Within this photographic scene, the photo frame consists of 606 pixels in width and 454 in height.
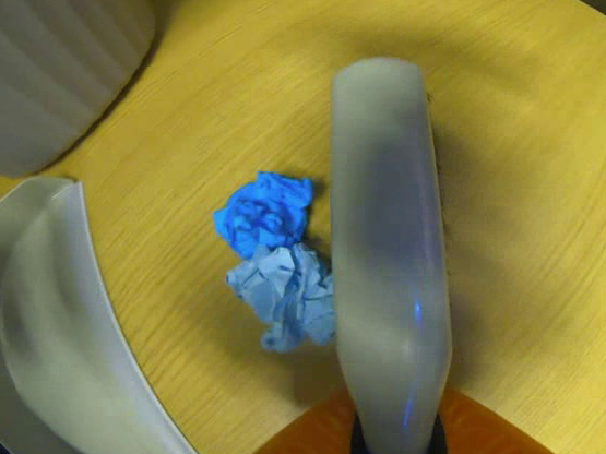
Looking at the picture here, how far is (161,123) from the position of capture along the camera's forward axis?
204mm

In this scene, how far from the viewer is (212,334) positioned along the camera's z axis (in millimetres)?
163

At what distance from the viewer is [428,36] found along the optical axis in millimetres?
178

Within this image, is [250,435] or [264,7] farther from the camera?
[264,7]

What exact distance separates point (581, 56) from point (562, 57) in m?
0.018

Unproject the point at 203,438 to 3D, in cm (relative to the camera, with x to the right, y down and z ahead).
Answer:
(-6.1, 12.4, 15.0)

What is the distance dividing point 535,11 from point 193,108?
9.94 inches

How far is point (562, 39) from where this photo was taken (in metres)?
0.156

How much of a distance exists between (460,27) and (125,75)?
0.234 metres

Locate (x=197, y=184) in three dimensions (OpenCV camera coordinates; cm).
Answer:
(-5.9, -2.6, 18.5)

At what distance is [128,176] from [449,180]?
186 mm

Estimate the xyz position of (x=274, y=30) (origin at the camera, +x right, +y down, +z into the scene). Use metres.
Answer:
(-0.028, -0.153, 0.207)

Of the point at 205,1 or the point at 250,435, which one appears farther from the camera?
the point at 205,1

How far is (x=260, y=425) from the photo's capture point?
5.71 inches

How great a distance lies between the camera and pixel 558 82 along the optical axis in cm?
15.0

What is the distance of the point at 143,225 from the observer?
18.8cm

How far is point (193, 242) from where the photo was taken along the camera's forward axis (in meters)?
0.176

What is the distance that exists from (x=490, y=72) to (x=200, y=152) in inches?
6.84

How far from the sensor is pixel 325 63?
7.37 inches

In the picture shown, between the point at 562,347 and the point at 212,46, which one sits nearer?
the point at 562,347

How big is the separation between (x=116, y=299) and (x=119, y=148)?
0.109m
